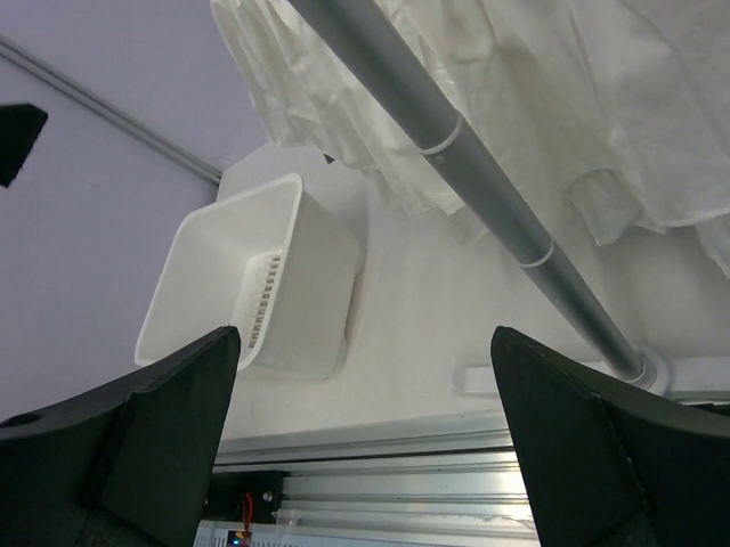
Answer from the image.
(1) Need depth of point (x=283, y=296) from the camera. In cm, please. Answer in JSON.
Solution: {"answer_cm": 54.9}
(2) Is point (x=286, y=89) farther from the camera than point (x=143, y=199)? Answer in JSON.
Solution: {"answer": false}
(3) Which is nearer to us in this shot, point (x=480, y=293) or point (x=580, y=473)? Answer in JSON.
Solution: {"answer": "point (x=580, y=473)"}
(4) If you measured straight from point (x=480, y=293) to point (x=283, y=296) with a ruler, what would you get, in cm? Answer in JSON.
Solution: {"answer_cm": 24.4}
